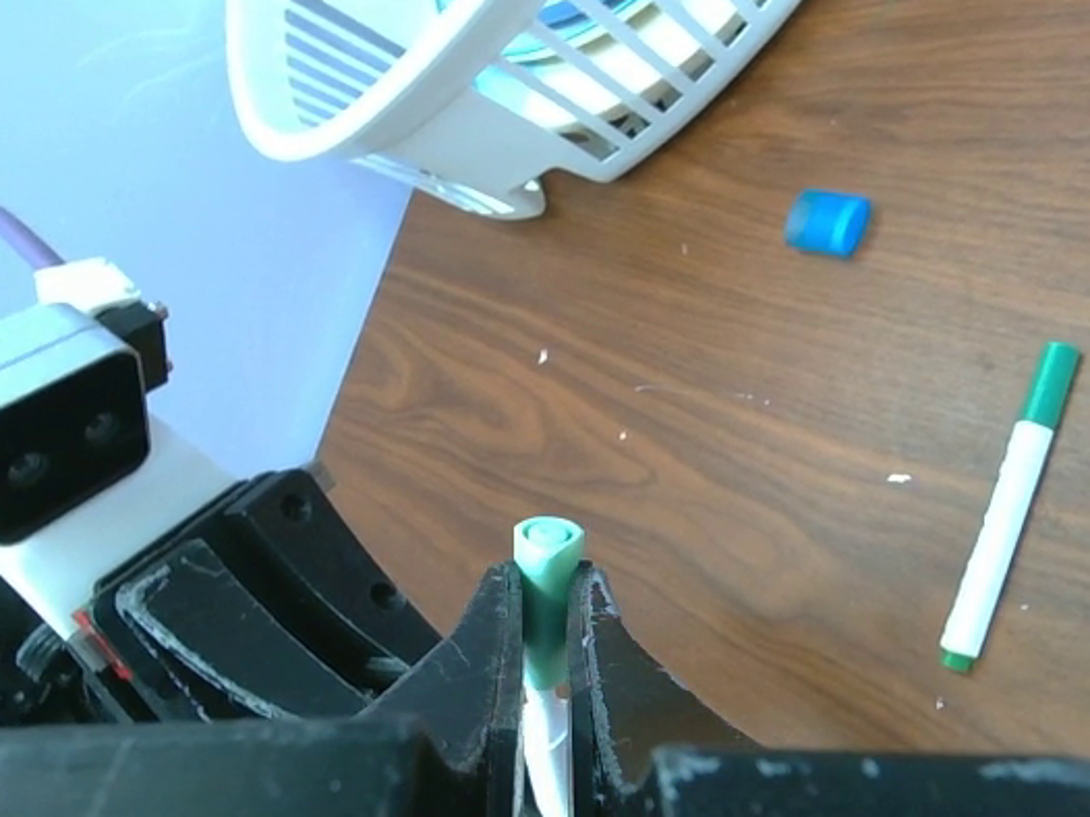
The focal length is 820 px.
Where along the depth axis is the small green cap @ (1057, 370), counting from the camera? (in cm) 28.5 cm
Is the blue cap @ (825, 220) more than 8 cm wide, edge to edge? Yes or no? no
